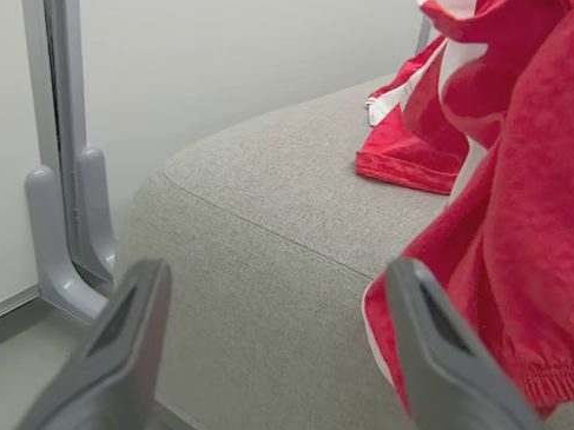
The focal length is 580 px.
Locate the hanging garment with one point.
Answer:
[569, 160]

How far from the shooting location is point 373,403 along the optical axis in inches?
15.05

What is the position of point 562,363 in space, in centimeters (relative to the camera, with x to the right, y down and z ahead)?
(8.8, 4.7, 18.1)

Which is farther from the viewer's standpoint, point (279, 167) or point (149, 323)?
point (279, 167)

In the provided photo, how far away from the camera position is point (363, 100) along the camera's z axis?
654mm

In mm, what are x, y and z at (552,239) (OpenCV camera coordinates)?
(80, 7, 174)

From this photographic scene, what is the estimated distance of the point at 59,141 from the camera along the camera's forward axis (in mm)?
748

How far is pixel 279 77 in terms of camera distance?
3.467ft

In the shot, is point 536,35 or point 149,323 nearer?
point 149,323

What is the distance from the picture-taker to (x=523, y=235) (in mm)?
176

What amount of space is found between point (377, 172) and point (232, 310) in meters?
0.157

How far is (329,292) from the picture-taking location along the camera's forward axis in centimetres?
39.8

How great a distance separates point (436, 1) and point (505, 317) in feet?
0.346

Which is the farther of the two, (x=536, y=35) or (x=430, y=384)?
(x=536, y=35)

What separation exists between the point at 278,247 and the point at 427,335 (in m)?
0.349

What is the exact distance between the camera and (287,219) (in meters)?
0.441

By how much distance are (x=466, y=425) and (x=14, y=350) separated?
0.808 meters

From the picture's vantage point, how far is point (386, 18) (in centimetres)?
132.1
